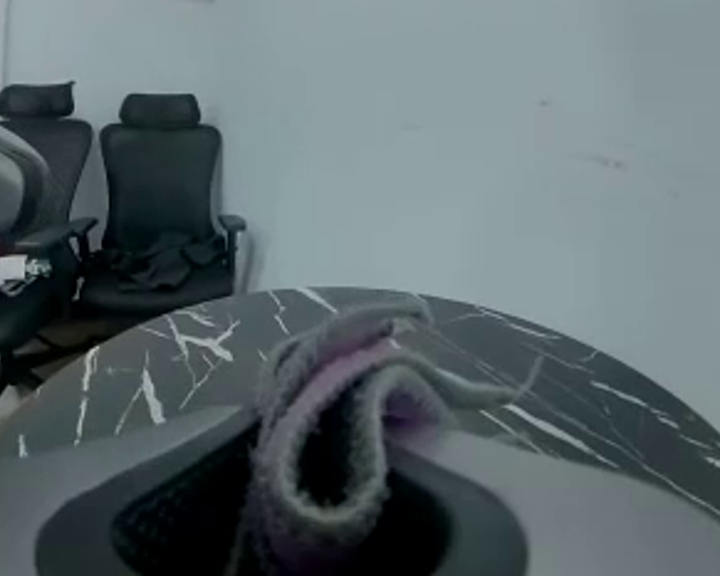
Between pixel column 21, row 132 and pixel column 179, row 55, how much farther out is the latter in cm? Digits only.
37.5
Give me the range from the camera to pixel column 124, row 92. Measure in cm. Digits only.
121.1
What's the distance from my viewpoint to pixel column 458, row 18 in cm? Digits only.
61.8
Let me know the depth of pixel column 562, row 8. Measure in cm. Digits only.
49.5
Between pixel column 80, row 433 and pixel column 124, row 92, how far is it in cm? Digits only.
151.1
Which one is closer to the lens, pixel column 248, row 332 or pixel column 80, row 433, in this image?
pixel column 80, row 433
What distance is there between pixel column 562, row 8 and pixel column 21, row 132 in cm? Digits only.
161.5
